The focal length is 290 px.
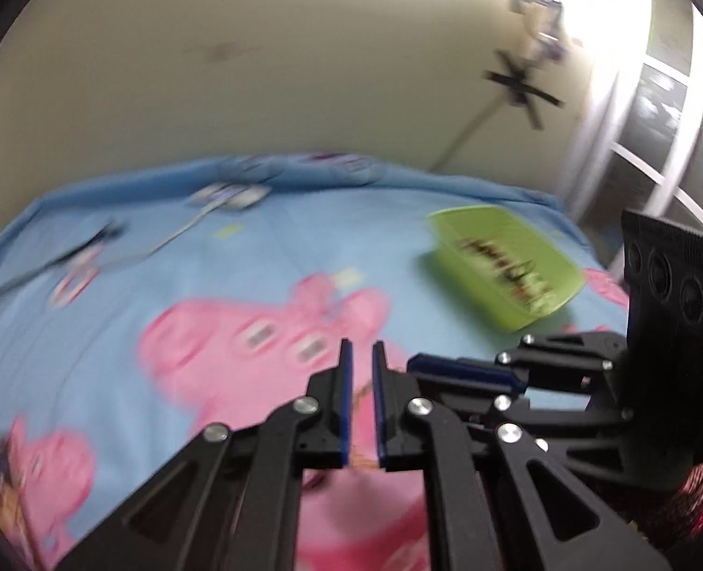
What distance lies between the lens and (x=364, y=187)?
1.379 feet

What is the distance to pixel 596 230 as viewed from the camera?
0.533 meters

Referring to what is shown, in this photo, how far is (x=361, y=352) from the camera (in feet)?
0.745

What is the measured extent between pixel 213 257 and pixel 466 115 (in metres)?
0.456

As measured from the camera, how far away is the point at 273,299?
0.252 meters

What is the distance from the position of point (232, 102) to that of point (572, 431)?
458 millimetres

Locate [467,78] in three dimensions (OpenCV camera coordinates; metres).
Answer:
(0.190, -0.344, 0.360)

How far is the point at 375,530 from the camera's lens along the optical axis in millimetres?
130

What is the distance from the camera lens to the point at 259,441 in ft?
0.206

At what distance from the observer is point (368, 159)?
421 mm

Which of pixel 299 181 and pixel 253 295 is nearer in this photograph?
pixel 253 295

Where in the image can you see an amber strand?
(364, 389)

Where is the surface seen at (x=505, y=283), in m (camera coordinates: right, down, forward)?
(0.183, -0.003, 0.308)

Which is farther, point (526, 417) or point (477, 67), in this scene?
point (477, 67)

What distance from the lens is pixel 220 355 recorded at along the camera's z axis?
0.665 ft

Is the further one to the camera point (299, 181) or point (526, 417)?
point (299, 181)

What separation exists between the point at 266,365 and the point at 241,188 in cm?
27.3

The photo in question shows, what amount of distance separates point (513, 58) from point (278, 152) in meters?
0.450
